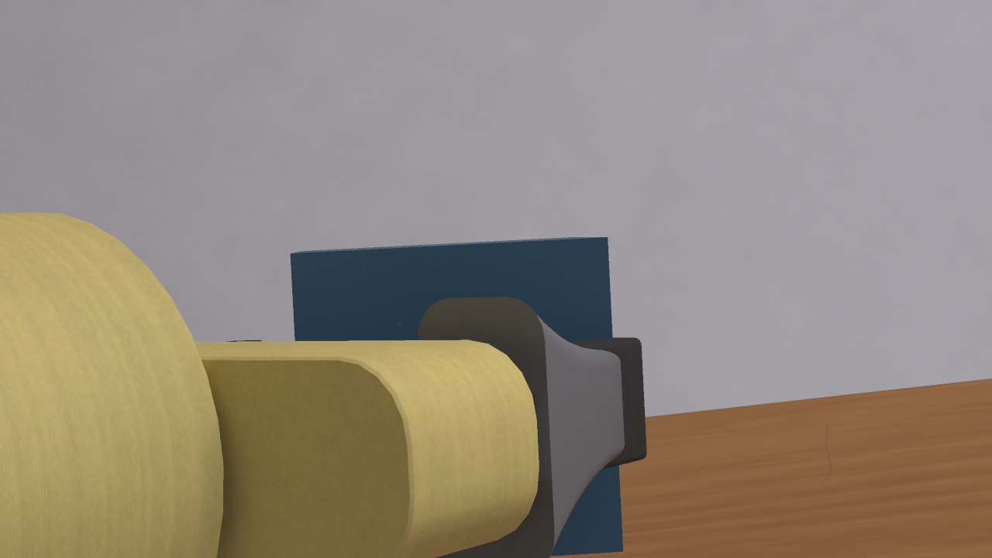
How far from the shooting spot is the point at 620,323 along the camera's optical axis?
122.6cm

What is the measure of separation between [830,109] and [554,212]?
0.22 meters

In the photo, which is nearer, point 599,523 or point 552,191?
point 599,523

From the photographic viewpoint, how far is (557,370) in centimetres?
26.0

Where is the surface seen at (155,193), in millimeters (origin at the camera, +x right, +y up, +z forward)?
(-238, 60, 1271)

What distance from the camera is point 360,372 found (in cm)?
23.0

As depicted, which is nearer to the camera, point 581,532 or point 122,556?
point 122,556

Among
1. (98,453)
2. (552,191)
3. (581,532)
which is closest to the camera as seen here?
(98,453)

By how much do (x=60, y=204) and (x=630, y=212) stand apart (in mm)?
397

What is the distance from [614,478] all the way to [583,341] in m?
0.03

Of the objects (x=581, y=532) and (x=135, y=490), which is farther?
(x=581, y=532)

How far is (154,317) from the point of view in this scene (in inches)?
9.45

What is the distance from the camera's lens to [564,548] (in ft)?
1.03

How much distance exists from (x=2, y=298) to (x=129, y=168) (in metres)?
1.08

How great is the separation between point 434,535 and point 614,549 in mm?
88

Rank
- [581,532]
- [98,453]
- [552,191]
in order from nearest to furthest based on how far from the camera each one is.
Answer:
[98,453]
[581,532]
[552,191]

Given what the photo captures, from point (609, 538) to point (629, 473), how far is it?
15.4cm

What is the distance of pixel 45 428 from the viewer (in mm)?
218

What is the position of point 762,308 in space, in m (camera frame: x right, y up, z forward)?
(0.180, -0.020, 1.231)

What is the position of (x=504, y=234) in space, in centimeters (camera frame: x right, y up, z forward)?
(0.6, 3.1, 125.7)

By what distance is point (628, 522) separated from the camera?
461 millimetres

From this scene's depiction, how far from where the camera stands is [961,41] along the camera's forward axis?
4.354 ft

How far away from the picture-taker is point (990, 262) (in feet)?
4.09
